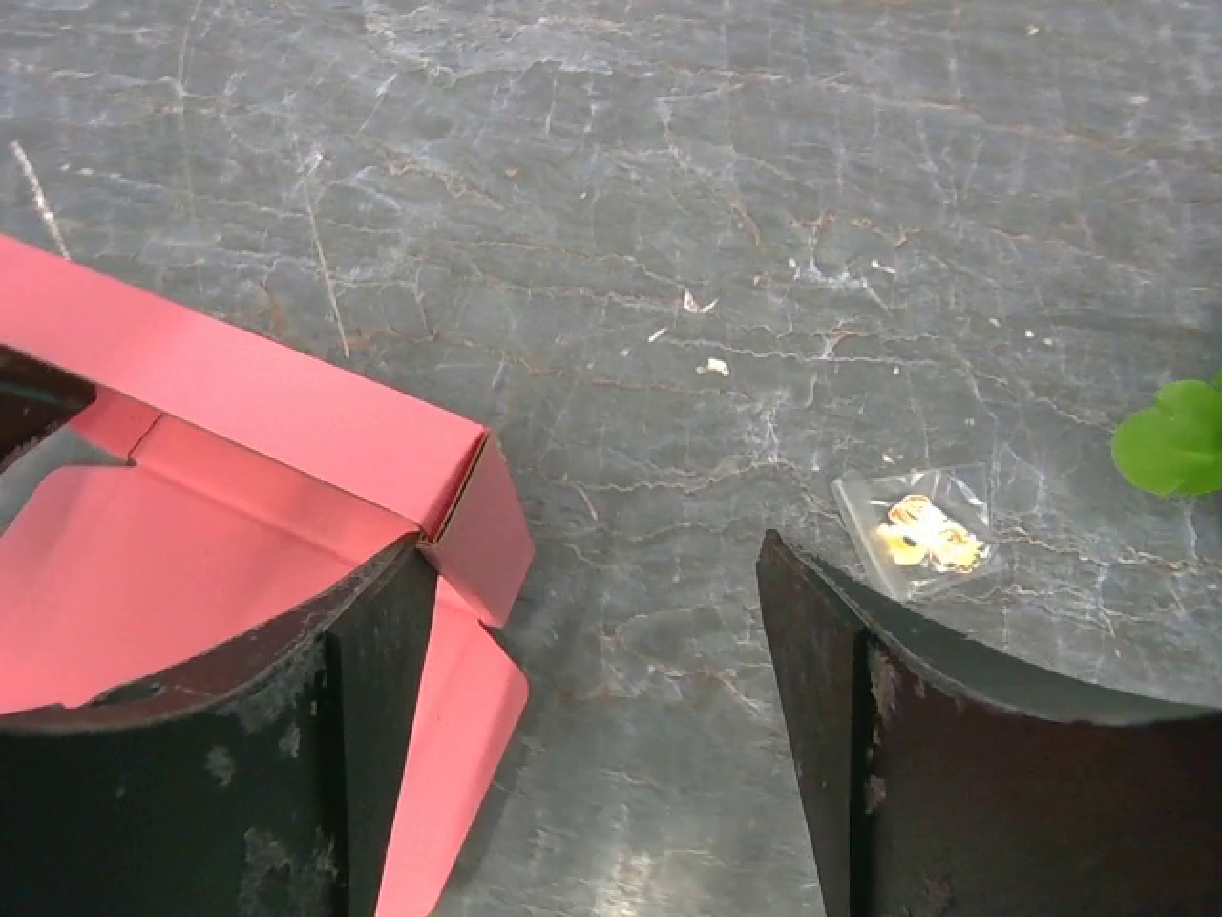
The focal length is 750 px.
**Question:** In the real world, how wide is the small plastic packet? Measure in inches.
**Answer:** 1.7 inches

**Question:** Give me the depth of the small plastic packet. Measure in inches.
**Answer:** 9.3 inches

